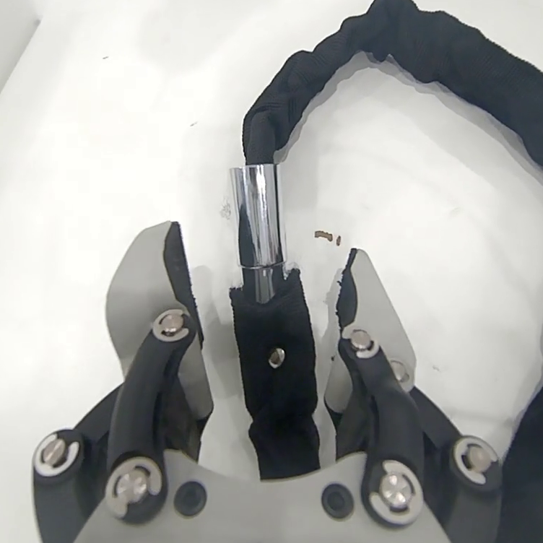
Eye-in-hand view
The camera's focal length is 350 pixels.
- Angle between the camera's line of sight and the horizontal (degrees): 74
